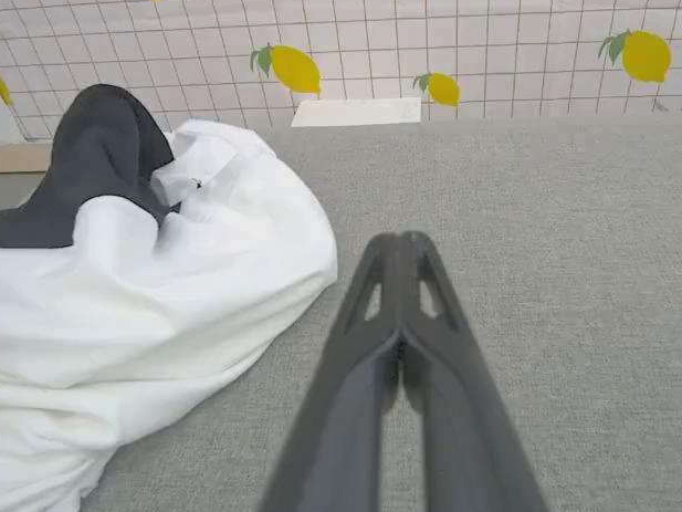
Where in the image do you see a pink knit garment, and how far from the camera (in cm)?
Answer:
not found
